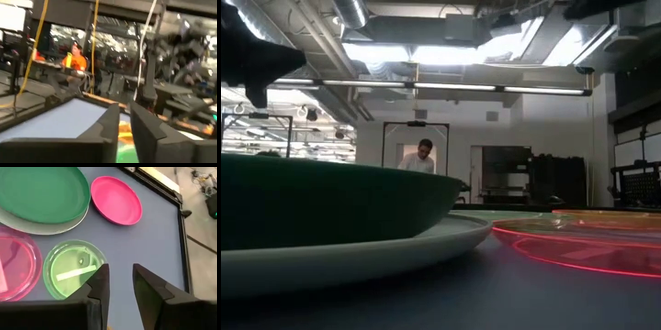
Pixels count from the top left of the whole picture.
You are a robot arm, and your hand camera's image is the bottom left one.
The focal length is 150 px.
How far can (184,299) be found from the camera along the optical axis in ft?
0.20

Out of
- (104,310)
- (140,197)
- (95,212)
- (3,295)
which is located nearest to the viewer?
(104,310)

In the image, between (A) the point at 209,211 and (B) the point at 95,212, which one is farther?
(A) the point at 209,211

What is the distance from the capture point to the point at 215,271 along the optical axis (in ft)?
7.66

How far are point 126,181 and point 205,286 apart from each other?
2.08m

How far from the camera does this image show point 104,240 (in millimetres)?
425

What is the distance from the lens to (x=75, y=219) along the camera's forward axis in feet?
1.28

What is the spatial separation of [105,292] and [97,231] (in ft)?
1.20

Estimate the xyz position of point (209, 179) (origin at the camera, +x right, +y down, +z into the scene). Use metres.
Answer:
(2.526, -1.721, 3.732)

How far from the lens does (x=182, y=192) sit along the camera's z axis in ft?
10.01

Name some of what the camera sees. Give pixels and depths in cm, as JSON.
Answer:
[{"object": "white plate", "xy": [30, 226], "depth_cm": 32.7}]

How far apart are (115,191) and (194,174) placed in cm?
420.9

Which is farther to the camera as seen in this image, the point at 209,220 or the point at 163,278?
the point at 209,220

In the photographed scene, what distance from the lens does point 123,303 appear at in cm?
37.0

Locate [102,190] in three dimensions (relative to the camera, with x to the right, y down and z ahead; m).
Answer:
(-0.021, -0.196, 0.502)

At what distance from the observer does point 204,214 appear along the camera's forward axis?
3084 millimetres

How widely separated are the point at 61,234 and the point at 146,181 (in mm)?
485

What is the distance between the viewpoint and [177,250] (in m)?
0.58
